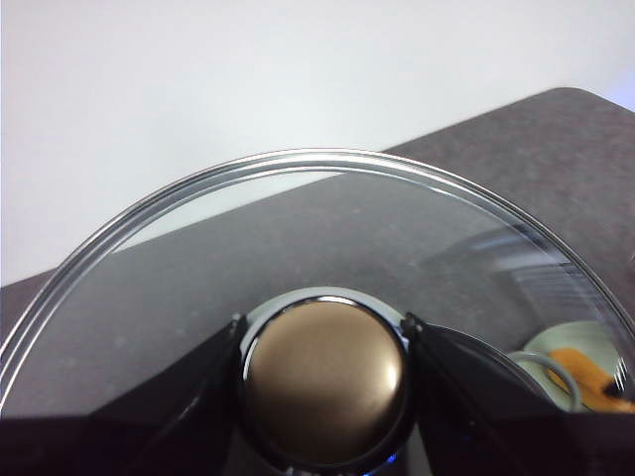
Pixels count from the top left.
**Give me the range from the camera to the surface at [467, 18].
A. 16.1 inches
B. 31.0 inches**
B.

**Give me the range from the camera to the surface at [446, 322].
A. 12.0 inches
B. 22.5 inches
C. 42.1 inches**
B.

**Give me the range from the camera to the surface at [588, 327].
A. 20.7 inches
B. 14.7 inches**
A.

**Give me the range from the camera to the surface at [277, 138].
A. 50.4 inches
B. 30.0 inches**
B.

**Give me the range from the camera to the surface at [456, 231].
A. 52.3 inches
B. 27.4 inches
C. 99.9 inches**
B.

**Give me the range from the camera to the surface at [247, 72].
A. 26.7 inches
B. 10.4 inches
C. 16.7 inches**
A.

